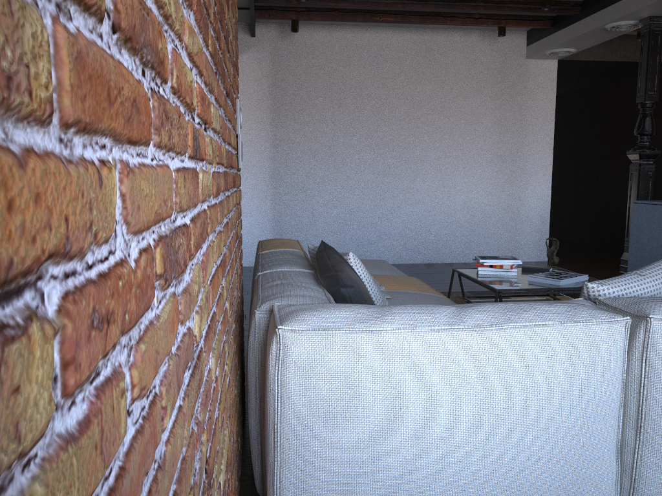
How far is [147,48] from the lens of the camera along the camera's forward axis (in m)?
0.46

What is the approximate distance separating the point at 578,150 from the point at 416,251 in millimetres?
4009

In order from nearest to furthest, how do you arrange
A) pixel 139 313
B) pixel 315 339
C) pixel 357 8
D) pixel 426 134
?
pixel 139 313
pixel 315 339
pixel 357 8
pixel 426 134

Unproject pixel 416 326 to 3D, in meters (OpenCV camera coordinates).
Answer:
(0.24, 0.21, 1.58)

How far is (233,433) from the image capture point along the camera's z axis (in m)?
1.60

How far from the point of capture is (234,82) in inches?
79.3

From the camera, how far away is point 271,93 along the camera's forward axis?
21.2ft

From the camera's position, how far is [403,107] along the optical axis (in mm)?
6652

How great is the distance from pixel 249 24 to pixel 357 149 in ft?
6.00

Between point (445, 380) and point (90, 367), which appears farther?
point (445, 380)

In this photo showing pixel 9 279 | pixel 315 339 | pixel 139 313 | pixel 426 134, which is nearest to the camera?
pixel 9 279

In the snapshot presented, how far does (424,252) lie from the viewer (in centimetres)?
691

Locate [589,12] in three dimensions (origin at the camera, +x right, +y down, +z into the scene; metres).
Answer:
(2.45, -2.27, 5.44)

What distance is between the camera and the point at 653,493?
5.54 ft

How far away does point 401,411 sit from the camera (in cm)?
153

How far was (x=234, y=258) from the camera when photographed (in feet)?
6.14

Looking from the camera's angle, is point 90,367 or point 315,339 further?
point 315,339

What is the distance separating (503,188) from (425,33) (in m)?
2.04

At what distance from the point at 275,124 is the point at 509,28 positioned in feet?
9.54

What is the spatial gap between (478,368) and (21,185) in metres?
1.48

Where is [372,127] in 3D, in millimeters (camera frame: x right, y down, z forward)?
(483, -1440, 6641)

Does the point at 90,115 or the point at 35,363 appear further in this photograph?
the point at 90,115

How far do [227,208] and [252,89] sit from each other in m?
5.23
